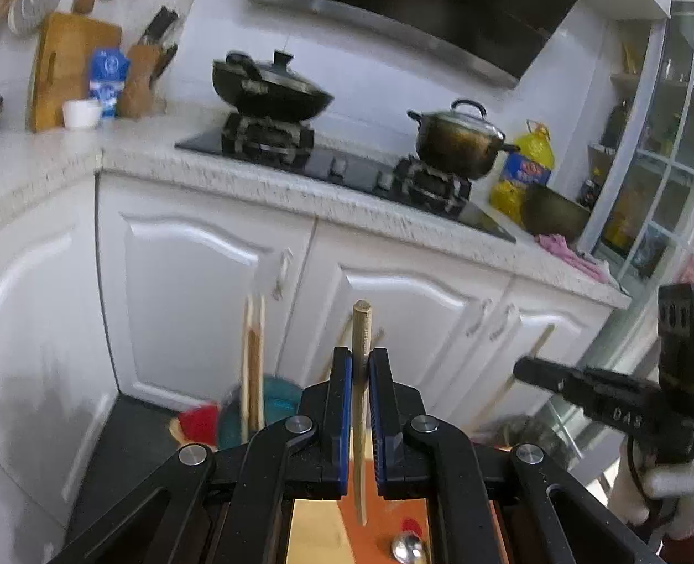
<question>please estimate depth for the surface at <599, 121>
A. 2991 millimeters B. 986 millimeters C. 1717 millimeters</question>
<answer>B. 986 millimeters</answer>
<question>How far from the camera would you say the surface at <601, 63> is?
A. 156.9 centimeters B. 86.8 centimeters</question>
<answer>B. 86.8 centimeters</answer>
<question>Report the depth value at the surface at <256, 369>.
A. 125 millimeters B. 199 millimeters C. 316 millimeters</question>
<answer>C. 316 millimeters</answer>
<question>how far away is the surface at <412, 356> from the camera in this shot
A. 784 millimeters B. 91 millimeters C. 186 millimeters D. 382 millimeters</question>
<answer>A. 784 millimeters</answer>
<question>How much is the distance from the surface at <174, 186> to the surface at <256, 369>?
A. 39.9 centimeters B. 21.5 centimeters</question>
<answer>A. 39.9 centimeters</answer>
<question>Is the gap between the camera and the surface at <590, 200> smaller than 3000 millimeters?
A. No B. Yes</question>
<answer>B. Yes</answer>
